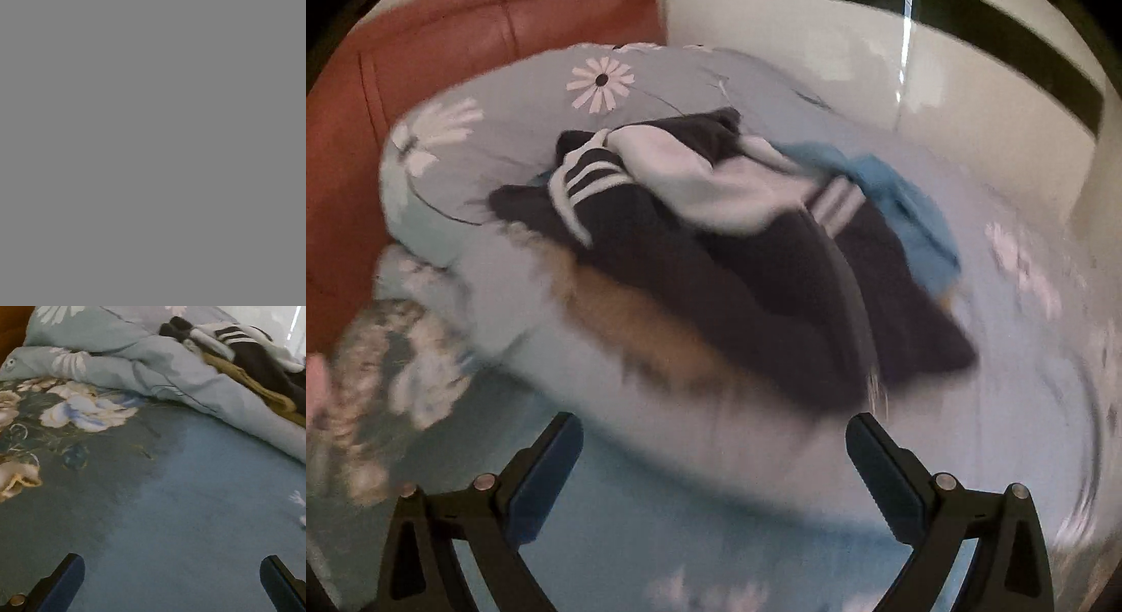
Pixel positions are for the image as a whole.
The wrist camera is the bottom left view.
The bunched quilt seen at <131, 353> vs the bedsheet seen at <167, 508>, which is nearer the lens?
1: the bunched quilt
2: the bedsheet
2
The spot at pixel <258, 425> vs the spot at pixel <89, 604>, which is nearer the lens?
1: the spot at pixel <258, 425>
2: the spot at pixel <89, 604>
2
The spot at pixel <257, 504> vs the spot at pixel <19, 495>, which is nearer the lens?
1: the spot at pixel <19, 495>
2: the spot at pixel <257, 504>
1
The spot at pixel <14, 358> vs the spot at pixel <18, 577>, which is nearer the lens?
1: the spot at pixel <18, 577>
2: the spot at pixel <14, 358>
1
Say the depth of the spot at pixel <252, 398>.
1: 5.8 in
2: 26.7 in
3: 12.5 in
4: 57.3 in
3
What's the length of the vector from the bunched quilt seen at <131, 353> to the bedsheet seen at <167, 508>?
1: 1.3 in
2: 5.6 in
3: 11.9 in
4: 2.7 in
3
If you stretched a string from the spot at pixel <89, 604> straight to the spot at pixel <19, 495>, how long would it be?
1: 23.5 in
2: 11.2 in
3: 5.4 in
3
